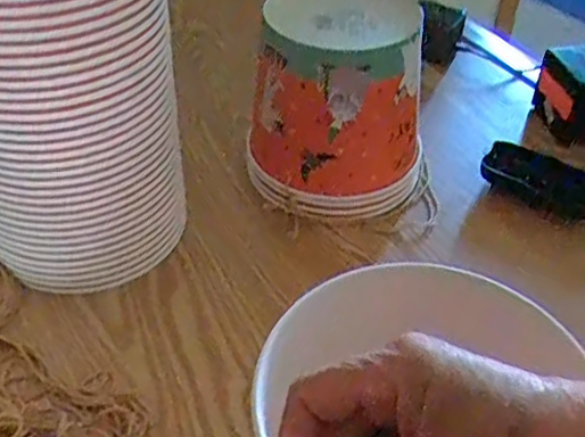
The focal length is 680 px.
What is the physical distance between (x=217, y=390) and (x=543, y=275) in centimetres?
27.5

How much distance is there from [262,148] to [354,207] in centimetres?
9.5

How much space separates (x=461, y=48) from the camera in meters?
0.80

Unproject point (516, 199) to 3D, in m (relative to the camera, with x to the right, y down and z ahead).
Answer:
(0.198, -0.017, 0.598)

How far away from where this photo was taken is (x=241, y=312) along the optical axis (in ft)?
1.71

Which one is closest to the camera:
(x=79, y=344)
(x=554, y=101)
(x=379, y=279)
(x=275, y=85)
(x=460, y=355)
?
(x=460, y=355)

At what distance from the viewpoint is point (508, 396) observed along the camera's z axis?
0.803 feet

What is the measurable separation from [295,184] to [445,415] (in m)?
0.35

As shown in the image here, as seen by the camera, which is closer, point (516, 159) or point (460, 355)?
point (460, 355)

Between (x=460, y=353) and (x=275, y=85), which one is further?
(x=275, y=85)

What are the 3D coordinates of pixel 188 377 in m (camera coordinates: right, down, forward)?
(-0.072, 0.110, 0.473)

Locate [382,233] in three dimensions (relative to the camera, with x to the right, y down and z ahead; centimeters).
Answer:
(7.7, 1.3, 57.6)

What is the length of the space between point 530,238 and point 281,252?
0.678ft

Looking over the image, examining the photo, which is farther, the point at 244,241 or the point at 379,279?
the point at 244,241

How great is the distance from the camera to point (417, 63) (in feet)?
1.84

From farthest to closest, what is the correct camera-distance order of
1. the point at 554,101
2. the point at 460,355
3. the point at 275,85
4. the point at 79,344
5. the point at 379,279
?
the point at 554,101 → the point at 275,85 → the point at 79,344 → the point at 379,279 → the point at 460,355

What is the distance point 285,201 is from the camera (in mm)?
588

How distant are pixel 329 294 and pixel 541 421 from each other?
14.4 centimetres

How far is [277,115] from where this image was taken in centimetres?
56.0

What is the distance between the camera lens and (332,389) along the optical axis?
10.42 inches

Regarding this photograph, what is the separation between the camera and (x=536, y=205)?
0.59 meters

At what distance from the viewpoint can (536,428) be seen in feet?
0.80

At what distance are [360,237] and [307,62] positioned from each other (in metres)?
0.15
